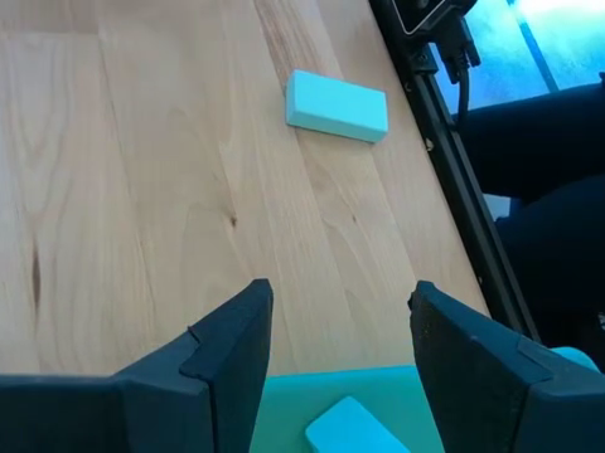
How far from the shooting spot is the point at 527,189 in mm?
638

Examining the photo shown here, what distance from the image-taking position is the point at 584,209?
1.650 ft

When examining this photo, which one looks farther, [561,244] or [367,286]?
[561,244]

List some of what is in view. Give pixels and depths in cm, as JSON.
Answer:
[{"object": "mint green block", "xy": [352, 427], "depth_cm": 18.8}]

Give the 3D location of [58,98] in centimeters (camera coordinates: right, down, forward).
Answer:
(-11.6, -6.1, 19.4)

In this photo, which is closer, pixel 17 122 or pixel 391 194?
pixel 17 122

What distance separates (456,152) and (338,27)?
12.4 cm

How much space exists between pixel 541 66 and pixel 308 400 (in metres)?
1.403

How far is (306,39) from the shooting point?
0.904 ft

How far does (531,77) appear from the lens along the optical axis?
1.204 meters

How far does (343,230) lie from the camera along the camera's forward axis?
0.235 meters

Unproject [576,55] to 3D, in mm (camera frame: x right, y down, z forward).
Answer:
(801, -499, 1184)

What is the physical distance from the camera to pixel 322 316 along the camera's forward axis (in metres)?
0.212

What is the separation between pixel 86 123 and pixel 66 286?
79mm

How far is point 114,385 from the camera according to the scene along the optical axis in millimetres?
36

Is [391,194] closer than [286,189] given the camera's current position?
No

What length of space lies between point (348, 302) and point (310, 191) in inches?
2.59

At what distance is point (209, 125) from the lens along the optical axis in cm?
22.3
